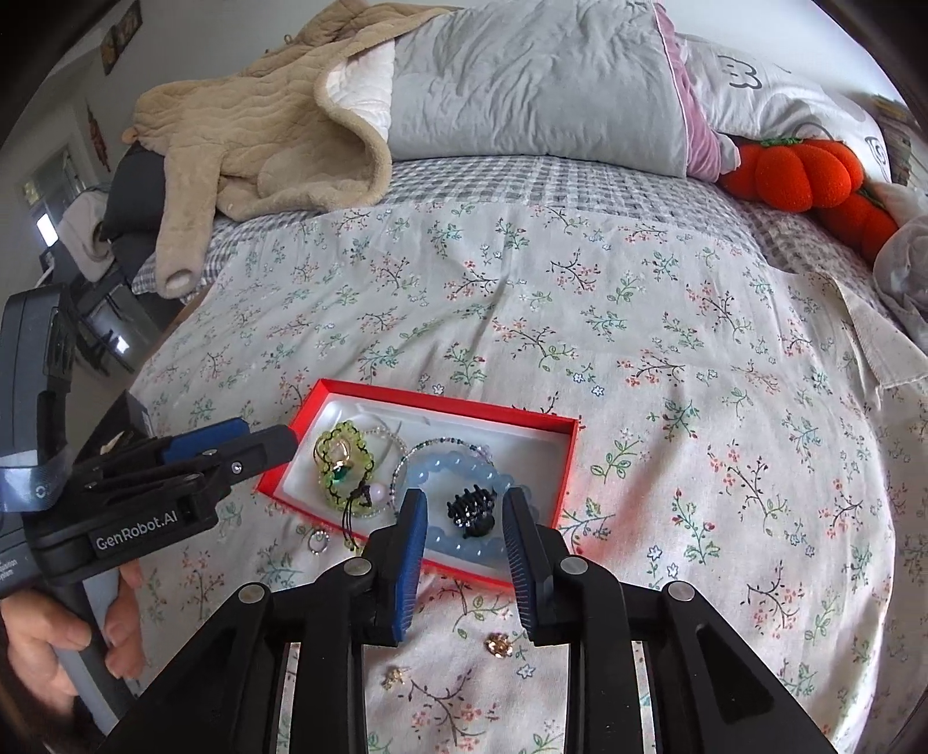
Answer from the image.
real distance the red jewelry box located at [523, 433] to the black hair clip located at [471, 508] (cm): 5.3
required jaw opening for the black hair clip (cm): 2.5
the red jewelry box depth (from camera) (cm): 19.7
